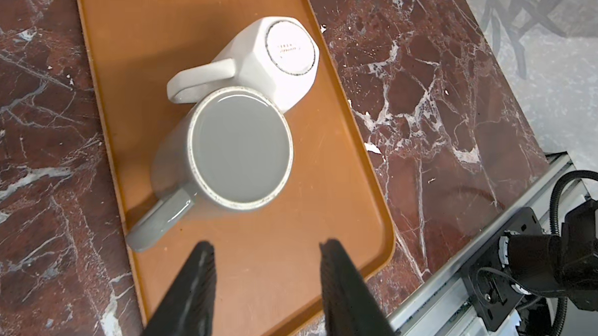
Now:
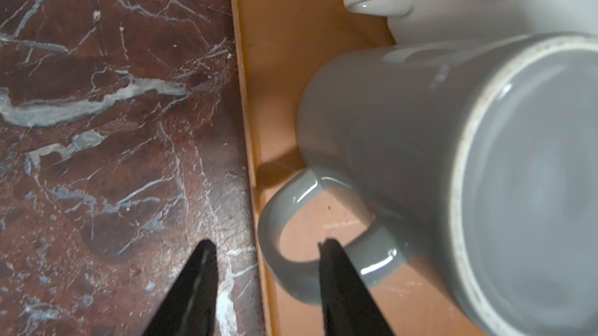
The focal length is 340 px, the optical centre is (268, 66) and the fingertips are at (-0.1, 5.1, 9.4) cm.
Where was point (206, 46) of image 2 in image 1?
[83, 140]
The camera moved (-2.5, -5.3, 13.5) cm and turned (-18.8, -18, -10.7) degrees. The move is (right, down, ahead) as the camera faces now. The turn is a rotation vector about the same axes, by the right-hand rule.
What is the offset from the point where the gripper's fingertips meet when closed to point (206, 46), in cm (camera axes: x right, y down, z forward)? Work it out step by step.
In image 1: (83, 140)
Lens distortion: small, but non-square pixels can throw off triangulation
Depth by eye ≈ 18.1 cm
Right of the camera = (x − centre x) × depth ÷ focal length = (206 − 268) × 18.1 ÷ 340 = -3.3 cm
Down from the camera = (y − centre y) × depth ÷ focal length = (46 − 66) × 18.1 ÷ 340 = -1.1 cm
From the fingertips = (right, down, depth) − fingertips = (-3.3, -1.1, 18.1) − (-0.1, 5.1, 9.4) = (-3.2, -6.2, 8.7) cm
Between the fingers? no
